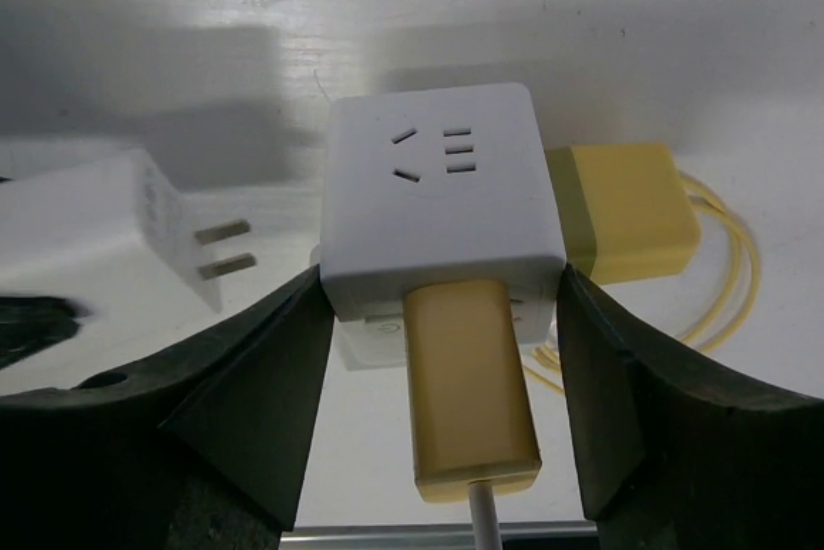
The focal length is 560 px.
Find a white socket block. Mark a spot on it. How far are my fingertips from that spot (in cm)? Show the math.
Where the fingertips would meet: pixel (444, 279), depth ~ 14.9 cm
White socket block: pixel (439, 197), depth ~ 14.0 cm
Ahead = object depth - fingertip depth = 14.0 - 14.9 = -0.9 cm
Right of the fingertips ~ -0.1 cm
Down from the fingertips ~ -2.2 cm
Straight-line distance = sqrt(ahead**2 + right**2 + down**2) = sqrt((-0.9)**2 + (-0.1)**2 + (-2.2)**2) = 2.4 cm
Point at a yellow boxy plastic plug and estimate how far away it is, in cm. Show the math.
Pixel: (628, 220)
Opposite edges: (615, 146), (637, 278)
Span in pixels = sqrt((637 - 615)**2 + (278 - 146)**2) = 134 px
Real span ~ 4.4 cm
Depth = focal length * real span / span in pixels = 560 * 4.4 / 134 = 18.4 cm
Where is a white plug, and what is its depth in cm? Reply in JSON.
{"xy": [100, 234], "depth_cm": 12.9}
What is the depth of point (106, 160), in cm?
14.0
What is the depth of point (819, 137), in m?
0.213
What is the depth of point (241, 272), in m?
0.233
